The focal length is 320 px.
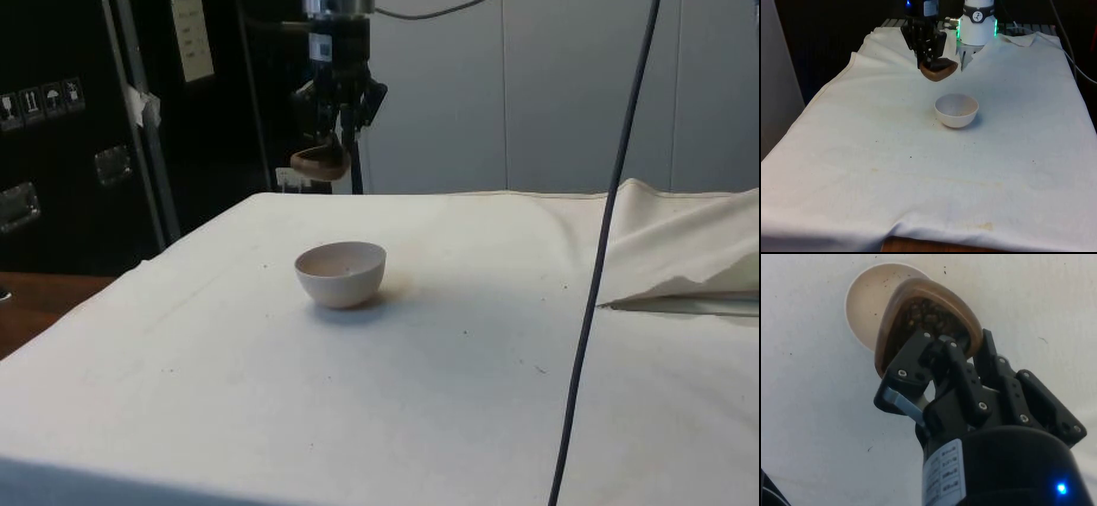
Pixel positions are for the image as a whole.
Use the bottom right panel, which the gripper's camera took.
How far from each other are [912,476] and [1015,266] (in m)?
0.42

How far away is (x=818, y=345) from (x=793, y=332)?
3.7cm

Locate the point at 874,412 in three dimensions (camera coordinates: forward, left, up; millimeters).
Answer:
(534, 93, -45)

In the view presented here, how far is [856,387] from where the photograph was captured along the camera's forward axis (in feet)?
1.66

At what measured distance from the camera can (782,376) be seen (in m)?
0.50

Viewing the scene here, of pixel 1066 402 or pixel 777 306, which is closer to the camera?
pixel 777 306

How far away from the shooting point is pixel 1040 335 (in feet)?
1.41

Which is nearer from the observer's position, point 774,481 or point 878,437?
point 878,437

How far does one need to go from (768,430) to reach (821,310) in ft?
0.89

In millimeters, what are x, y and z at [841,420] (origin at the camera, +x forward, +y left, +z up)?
(550, 151, -60)

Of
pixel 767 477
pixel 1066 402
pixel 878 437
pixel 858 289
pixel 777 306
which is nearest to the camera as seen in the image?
pixel 858 289

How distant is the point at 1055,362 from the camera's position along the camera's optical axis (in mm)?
452

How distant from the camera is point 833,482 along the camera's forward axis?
0.66 meters

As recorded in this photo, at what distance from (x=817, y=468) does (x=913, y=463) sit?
0.633 feet

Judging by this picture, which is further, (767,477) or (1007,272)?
(767,477)

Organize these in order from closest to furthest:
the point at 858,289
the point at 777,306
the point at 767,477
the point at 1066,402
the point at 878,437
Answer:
the point at 858,289
the point at 777,306
the point at 1066,402
the point at 878,437
the point at 767,477

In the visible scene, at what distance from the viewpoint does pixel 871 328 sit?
1.357 ft

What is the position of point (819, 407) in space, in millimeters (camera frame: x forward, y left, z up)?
(535, 184, -36)

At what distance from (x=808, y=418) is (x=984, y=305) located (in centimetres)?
35.0

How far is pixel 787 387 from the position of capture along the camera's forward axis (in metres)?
0.51

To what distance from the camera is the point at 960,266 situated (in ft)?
1.26

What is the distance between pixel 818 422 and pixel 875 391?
5.09 inches

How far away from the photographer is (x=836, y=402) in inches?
20.68
